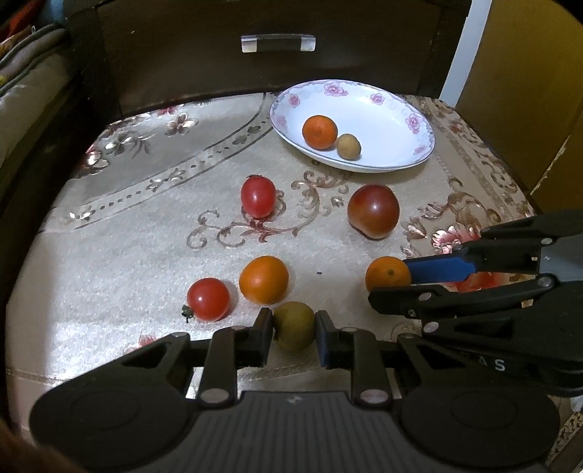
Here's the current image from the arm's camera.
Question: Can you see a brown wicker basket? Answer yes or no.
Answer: No

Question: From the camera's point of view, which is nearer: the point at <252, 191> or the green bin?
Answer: No green bin in view

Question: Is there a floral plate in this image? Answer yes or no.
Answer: Yes

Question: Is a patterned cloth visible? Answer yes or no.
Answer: Yes

